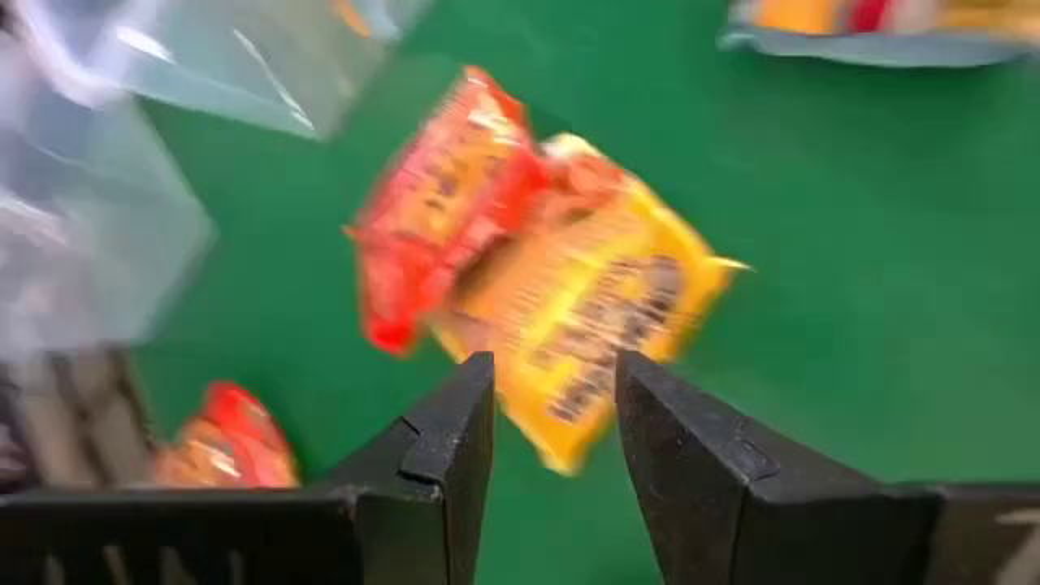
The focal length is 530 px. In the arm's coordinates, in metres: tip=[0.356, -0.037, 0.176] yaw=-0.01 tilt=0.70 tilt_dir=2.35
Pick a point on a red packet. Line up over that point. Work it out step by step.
Red packet: at (463, 181)
Going straight down, the gripper lands at: (721, 363)
Gap right in the picture ≈ -0.106 m
Gap up in the picture ≈ 0.089 m
Picture right, in the arm's axes = (cos(yaw), sin(yaw)) = (cos(-0.01), sin(-0.01)) = (1.000, -0.010)
Picture up, in the arm's axes = (-sin(yaw), cos(yaw)) = (0.010, 1.000)
Move = gap right × picture right + gap up × picture up = -0.106 × (1.000, -0.010) + 0.089 × (0.010, 1.000) = (-0.105, 0.090) m
Target = tip + move = (0.356, -0.037) + (-0.105, 0.090) = (0.251, 0.053) m
Length of the move = √((-0.105)² + 0.090²) = 0.138 m
Lined up already (within 0.02 m)? 0.138 ≥ 0.02, so no
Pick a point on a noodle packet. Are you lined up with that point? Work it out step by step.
Noodle packet: at (602, 285)
Going straight down, the gripper lands at: (721, 363)
Gap right in the picture ≈ -0.043 m
Gap up in the picture ≈ 0.037 m
Picture right, in the arm's axes = (cos(yaw), sin(yaw)) = (cos(-0.01), sin(-0.01)) = (1.000, -0.010)
Picture up, in the arm's axes = (-sin(yaw), cos(yaw)) = (0.010, 1.000)
Move = gap right × picture right + gap up × picture up = -0.043 × (1.000, -0.010) + 0.037 × (0.010, 1.000) = (-0.043, 0.037) m
Target = tip + move = (0.356, -0.037) + (-0.043, 0.037) = (0.313, 0.000) m
Length of the move = √((-0.043)² + 0.037²) = 0.057 m
Lined up (within 0.02 m)? 0.057 ≥ 0.02, so no
